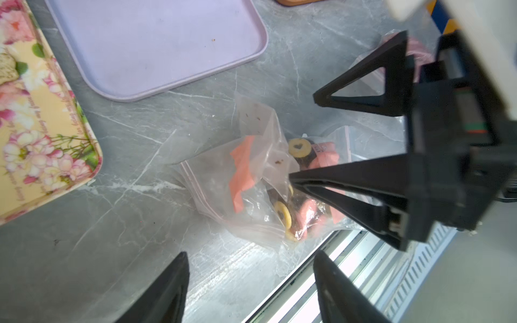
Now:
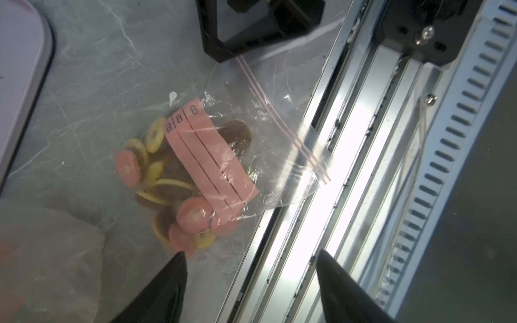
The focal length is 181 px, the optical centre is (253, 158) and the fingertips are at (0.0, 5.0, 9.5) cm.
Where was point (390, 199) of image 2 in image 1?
[386, 282]
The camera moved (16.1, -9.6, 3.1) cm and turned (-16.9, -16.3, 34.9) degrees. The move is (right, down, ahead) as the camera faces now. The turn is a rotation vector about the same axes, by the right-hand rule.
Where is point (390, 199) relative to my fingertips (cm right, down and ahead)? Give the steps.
Same point in image 1: (386, 282)
Lens distortion: small
With the camera's turn undone = (386, 282) rotated by (16.9, 16.3, -34.9) degrees = (517, 113)
Parallax in x = 517 - 390 = 127 px
Pixels from centre = 517 - 253 = 264 px
Depth = (focal length * move right - pixels from centre * move ahead) / parallax = (181 * 16.1 - 264 * 3.1) / 127 = (2914.1 - 818.4) / 127 = 2095.7 / 127 = 16.5 cm
Right of the camera: about 12.6 cm
Down from the camera: about 3.5 cm
From the fingertips = (right, down, depth) - fingertips = (12.6, 3.5, 16.5) - (0.0, 5.0, 9.5) = (12.6, -1.5, 7.0) cm
Between the fingers? no
